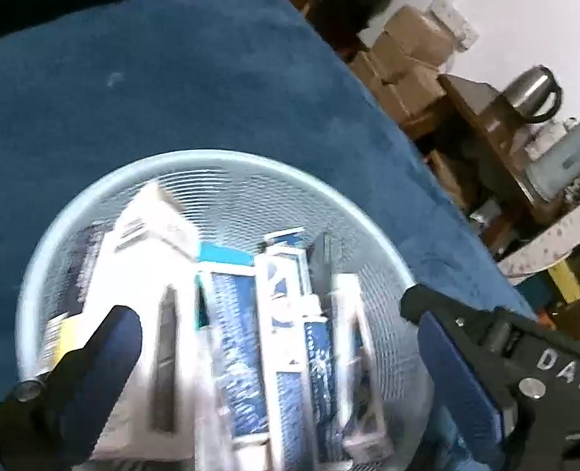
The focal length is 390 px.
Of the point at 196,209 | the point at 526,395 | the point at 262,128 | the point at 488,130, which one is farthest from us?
the point at 488,130

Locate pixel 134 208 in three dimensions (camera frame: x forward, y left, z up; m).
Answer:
(0.221, 0.095, 0.016)

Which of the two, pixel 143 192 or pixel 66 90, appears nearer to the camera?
pixel 143 192

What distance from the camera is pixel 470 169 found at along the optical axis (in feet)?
4.399

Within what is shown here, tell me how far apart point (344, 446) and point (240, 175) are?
0.210 metres

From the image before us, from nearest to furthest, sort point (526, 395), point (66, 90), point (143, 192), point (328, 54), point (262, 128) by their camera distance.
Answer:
point (526, 395) → point (143, 192) → point (66, 90) → point (262, 128) → point (328, 54)

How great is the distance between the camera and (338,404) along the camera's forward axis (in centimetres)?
20.4

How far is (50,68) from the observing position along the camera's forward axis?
0.351 m

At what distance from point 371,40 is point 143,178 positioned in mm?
1849

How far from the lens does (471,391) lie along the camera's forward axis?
0.244 ft

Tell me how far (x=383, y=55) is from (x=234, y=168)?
5.084 feet

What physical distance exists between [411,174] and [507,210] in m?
0.850

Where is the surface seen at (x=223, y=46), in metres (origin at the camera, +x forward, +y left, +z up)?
(0.508, 0.098, 0.275)

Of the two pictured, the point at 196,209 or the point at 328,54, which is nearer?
the point at 196,209

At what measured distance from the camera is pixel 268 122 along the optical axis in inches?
18.14

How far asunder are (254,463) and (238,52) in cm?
52.2

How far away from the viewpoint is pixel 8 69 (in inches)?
12.72

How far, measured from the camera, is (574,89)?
1.207 m

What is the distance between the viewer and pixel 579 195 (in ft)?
3.387

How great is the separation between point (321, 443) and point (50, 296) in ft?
0.548

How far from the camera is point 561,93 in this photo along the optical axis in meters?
1.142

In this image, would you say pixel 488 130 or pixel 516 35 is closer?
pixel 488 130

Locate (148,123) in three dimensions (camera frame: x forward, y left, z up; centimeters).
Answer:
(37.7, 15.1, 11.8)
